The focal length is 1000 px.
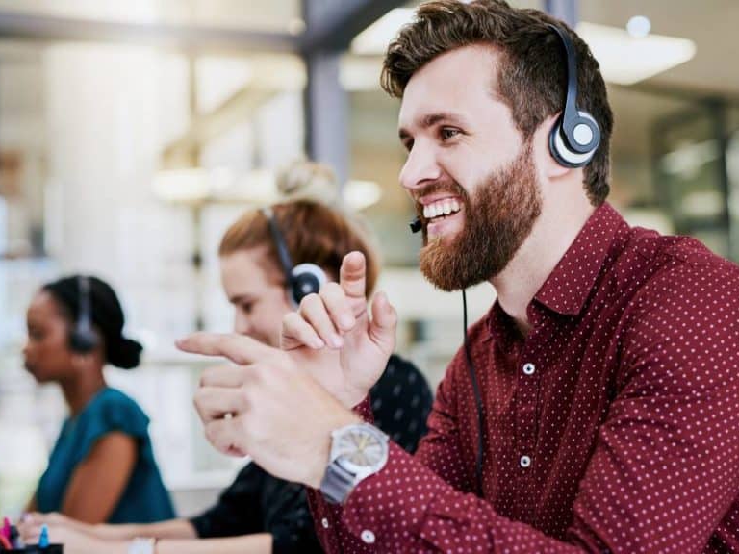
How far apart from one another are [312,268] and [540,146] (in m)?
0.59

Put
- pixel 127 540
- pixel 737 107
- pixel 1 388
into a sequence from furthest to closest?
pixel 1 388
pixel 737 107
pixel 127 540

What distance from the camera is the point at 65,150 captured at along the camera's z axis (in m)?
4.58

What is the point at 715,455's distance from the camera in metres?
0.91

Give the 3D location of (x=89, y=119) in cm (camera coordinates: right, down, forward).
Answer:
(-124, -70, 444)

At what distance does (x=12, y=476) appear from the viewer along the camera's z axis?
4.29m

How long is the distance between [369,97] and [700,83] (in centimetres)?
100

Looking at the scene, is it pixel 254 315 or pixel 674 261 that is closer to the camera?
pixel 674 261

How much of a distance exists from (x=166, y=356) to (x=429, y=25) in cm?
278

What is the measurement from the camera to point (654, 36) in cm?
210

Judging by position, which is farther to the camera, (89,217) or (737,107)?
(89,217)

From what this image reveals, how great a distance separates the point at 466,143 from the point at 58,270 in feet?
11.4

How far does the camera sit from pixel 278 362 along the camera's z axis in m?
0.83

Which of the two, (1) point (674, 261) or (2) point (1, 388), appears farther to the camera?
(2) point (1, 388)

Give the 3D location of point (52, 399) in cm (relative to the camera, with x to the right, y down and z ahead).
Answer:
(-135, 52, 425)

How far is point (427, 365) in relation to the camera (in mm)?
2673

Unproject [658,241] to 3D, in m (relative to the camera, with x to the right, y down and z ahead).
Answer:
(0.33, -0.04, 1.14)

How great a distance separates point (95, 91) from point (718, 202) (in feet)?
8.49

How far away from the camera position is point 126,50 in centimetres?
345

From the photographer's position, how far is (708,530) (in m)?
0.92

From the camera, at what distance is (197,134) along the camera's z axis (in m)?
4.20

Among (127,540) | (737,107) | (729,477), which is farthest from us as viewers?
(737,107)

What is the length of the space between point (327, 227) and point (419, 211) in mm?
604
